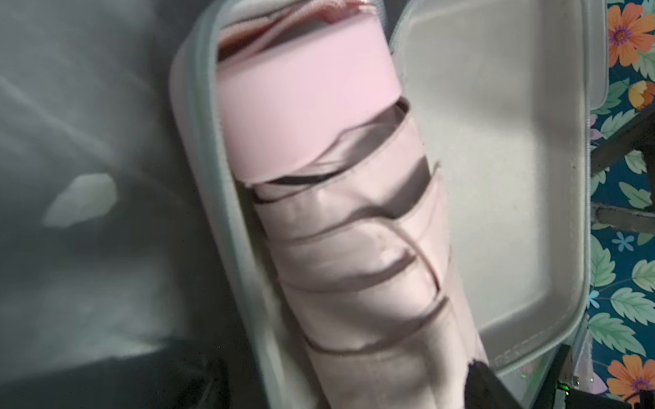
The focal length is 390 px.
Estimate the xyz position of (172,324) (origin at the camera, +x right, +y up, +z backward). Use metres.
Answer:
(-0.036, -0.026, -0.096)

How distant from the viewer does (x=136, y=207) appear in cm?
8.8

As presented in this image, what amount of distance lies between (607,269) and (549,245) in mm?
557

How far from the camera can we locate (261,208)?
9.6 centimetres

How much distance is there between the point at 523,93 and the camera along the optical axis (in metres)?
0.171

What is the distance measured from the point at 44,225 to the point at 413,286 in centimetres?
7.9

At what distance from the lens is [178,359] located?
0.321 ft

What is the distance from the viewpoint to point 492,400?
0.275 feet

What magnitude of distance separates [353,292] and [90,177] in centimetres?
6.2

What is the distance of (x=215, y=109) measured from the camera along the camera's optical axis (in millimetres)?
79

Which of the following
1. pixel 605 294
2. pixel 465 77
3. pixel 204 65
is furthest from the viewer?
pixel 605 294

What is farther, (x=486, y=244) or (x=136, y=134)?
(x=486, y=244)

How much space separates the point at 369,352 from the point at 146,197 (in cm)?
6.4

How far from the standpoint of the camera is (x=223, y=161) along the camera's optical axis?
8.2 cm

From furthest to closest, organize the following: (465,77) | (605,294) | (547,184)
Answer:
(605,294)
(547,184)
(465,77)

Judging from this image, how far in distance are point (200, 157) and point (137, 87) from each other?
0.022 m

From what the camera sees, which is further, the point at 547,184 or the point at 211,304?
the point at 547,184

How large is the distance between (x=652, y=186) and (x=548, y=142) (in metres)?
0.062

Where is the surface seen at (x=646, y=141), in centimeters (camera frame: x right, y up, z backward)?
(16.4, 3.0, -18.5)

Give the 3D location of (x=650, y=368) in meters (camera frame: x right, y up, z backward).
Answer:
(0.523, -0.245, -0.617)

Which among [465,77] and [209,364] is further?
[465,77]

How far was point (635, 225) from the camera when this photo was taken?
0.652ft

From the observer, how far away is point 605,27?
46.5cm
